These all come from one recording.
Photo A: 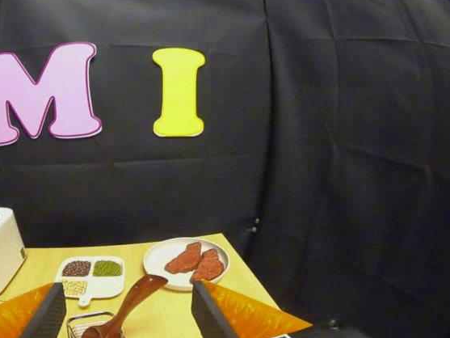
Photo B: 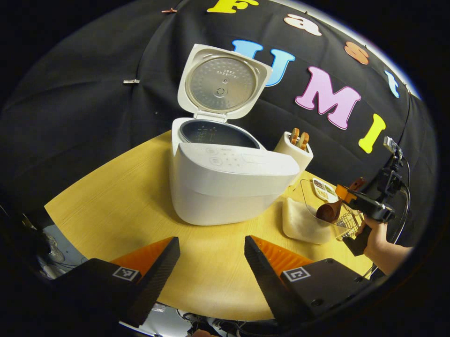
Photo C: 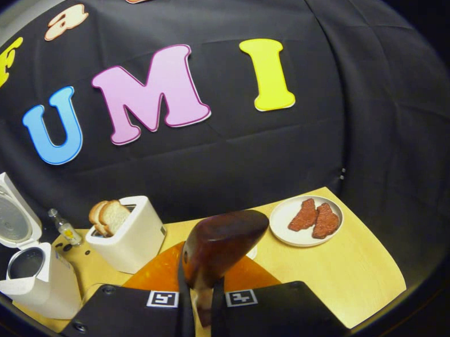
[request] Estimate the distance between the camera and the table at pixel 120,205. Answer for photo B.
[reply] 26.1 centimetres
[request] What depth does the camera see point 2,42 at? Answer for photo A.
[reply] 44.8 centimetres
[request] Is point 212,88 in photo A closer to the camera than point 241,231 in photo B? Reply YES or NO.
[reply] NO
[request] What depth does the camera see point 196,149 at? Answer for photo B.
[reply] 19.5 centimetres
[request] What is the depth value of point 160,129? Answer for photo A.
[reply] 75.6 centimetres
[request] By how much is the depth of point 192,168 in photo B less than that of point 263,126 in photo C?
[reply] 44.5 centimetres
